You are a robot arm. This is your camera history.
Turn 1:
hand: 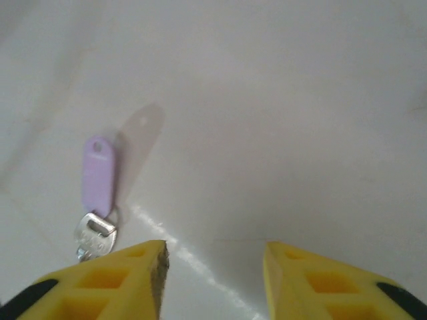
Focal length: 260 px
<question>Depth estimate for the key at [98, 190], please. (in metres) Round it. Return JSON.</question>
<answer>{"estimate_m": 0.16}</answer>
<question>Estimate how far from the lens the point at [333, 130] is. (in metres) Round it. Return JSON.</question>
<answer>{"estimate_m": 0.12}</answer>
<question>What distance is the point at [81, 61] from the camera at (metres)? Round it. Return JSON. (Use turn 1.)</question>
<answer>{"estimate_m": 0.17}</answer>
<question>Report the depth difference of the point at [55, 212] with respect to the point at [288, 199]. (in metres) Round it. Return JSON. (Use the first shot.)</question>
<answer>{"estimate_m": 0.04}</answer>
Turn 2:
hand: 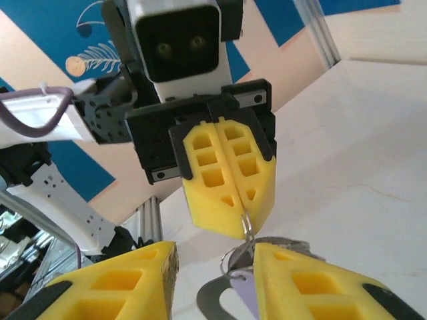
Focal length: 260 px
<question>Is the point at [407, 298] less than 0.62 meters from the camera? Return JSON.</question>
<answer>{"estimate": true}</answer>
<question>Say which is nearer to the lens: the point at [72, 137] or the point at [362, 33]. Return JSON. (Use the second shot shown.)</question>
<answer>{"estimate": "point at [72, 137]"}</answer>
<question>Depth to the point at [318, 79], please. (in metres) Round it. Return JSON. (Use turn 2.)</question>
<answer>{"estimate_m": 0.78}</answer>
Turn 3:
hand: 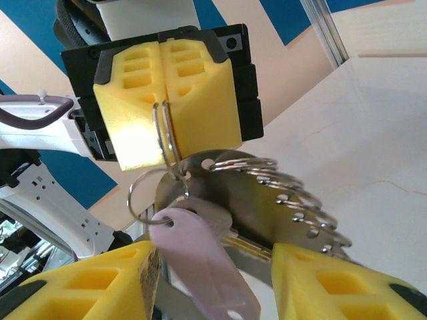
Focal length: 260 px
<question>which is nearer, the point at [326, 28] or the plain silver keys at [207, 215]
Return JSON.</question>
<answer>{"estimate": "plain silver keys at [207, 215]"}</answer>
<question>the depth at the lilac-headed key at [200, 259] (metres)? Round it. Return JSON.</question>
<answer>{"estimate_m": 0.08}</answer>
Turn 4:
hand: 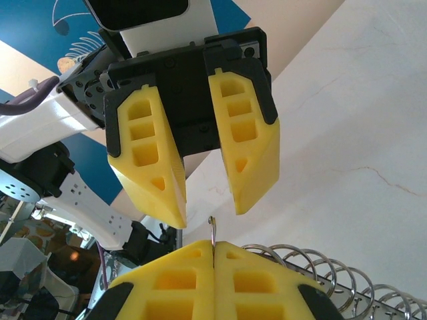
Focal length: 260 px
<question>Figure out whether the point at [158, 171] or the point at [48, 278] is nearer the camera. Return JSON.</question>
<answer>{"estimate": "point at [158, 171]"}</answer>
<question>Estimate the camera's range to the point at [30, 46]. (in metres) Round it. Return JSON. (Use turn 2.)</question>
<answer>{"estimate_m": 0.64}</answer>
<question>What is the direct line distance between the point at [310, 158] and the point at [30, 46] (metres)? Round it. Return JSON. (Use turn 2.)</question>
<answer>{"estimate_m": 0.72}</answer>
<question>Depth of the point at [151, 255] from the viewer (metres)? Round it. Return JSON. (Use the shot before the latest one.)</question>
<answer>{"estimate_m": 0.08}</answer>
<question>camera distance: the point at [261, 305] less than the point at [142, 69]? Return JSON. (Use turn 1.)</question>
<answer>{"estimate": true}</answer>
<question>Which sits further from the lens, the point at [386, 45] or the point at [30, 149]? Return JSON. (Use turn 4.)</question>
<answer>{"estimate": "point at [386, 45]"}</answer>
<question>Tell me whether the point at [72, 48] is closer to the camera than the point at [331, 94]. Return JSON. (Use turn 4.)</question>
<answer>{"estimate": false}</answer>
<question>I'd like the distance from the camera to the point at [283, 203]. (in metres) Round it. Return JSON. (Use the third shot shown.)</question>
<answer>{"estimate_m": 0.08}</answer>
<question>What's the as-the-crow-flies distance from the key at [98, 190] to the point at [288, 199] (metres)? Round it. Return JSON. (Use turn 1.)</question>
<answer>{"estimate_m": 0.11}</answer>
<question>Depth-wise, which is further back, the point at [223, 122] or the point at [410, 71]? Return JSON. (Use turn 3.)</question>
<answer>{"estimate": "point at [410, 71]"}</answer>
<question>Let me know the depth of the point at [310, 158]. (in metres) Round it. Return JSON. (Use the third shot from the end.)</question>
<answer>{"estimate_m": 0.56}</answer>
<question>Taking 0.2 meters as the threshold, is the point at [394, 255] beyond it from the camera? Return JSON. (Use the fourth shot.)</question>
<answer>{"estimate": true}</answer>
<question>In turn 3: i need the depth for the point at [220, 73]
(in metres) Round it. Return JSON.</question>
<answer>{"estimate_m": 0.09}</answer>
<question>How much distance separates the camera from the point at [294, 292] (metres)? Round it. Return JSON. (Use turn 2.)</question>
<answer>{"estimate_m": 0.06}</answer>
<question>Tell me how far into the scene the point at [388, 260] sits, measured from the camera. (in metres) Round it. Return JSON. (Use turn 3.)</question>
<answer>{"estimate_m": 0.32}</answer>
